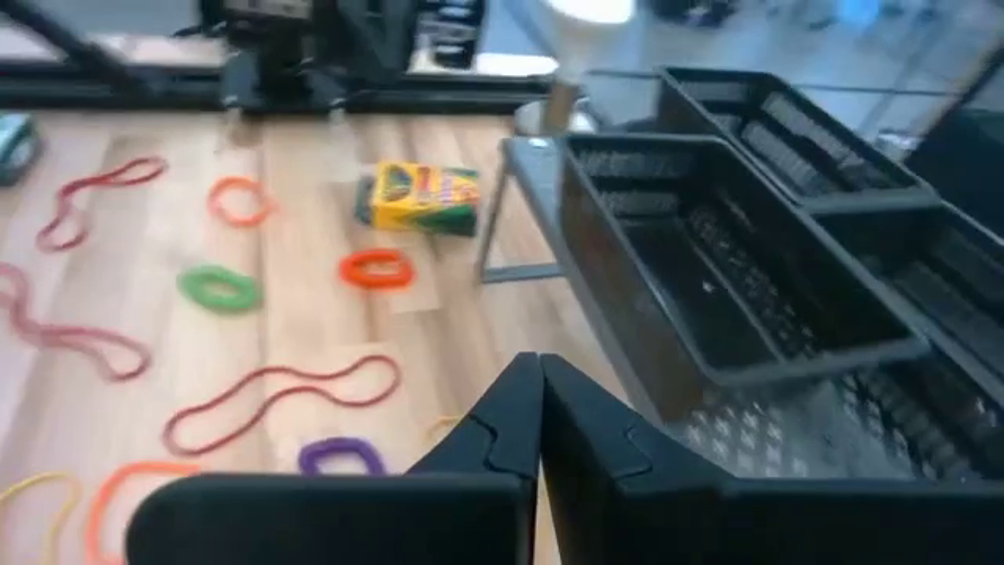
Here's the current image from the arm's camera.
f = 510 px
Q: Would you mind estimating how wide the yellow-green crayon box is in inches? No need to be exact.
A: 4
